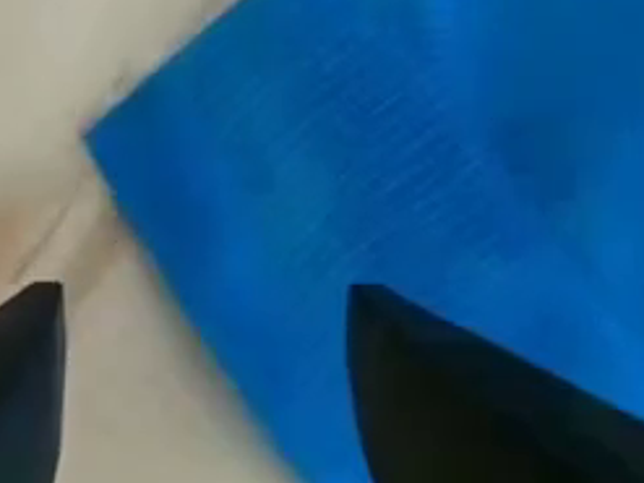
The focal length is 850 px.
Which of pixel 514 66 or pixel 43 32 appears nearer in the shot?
pixel 43 32

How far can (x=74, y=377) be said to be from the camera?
13.2 centimetres

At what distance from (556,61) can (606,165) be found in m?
0.021

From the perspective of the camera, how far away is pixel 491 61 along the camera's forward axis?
163 mm

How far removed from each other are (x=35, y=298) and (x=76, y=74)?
5.0 centimetres

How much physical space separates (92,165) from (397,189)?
5.3cm

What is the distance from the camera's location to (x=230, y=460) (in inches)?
5.66

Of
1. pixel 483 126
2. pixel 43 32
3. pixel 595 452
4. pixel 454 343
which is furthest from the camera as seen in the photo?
pixel 483 126

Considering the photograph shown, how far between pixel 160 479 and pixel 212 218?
4.3 cm

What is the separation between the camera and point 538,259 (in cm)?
16.4

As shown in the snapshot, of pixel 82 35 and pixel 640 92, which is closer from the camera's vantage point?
pixel 82 35

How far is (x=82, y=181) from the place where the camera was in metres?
0.132

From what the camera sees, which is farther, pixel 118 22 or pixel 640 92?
pixel 640 92

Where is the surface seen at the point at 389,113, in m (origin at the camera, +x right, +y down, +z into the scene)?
(0.011, -0.022, 0.151)

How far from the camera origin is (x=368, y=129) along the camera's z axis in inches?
5.90

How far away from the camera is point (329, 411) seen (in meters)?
0.148

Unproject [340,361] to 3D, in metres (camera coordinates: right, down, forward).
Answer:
(0.002, 0.020, 0.149)

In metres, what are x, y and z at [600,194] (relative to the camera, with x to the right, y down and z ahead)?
(0.050, -0.009, 0.169)

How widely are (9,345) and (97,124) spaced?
0.060 m

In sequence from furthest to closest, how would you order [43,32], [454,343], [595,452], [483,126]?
[483,126] > [43,32] > [454,343] > [595,452]

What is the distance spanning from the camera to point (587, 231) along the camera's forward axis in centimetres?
16.8

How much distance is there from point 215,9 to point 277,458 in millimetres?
77

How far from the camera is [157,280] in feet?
0.453
